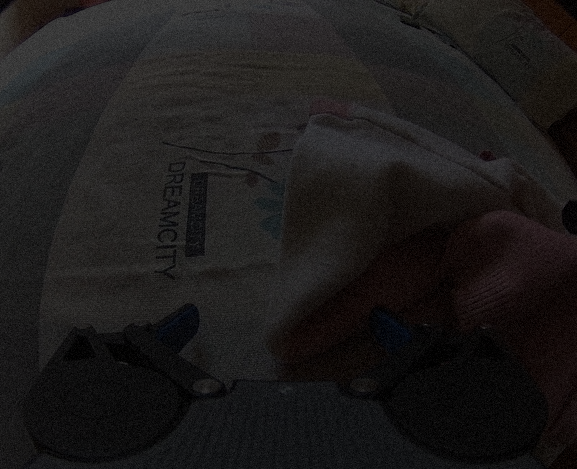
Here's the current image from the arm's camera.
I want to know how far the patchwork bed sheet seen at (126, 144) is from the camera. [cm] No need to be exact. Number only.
21
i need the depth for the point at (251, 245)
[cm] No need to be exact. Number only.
19
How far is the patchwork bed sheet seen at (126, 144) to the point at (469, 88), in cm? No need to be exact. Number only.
63
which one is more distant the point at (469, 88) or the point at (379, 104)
point at (469, 88)
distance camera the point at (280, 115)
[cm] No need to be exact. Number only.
25
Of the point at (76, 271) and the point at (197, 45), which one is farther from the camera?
point at (197, 45)
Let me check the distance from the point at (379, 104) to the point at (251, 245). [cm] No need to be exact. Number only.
25
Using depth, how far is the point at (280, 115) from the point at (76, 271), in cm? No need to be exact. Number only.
23
